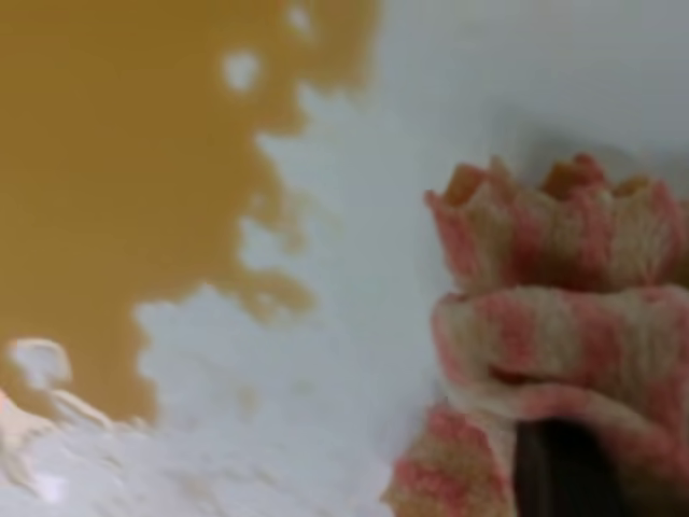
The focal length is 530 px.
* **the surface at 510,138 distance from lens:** 14 centimeters
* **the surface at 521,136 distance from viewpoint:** 14 centimeters
